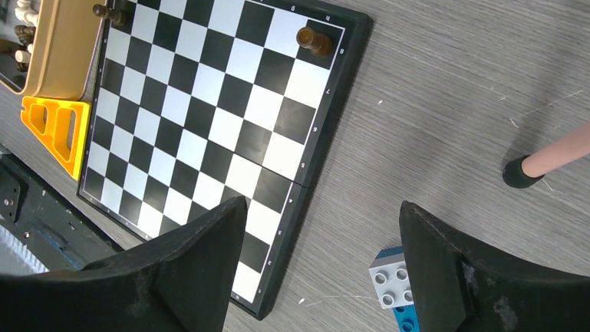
Input: After a vertical cut through the gripper's center, which piece, right or left, should I keep to get rid of the white-and-blue brick at <391, 280>?
a. right
b. left
Output: b
Input: For someone behind the camera facing the same way, is the board at <199, 99> on their right-hand side?
a. no
b. yes
Output: a
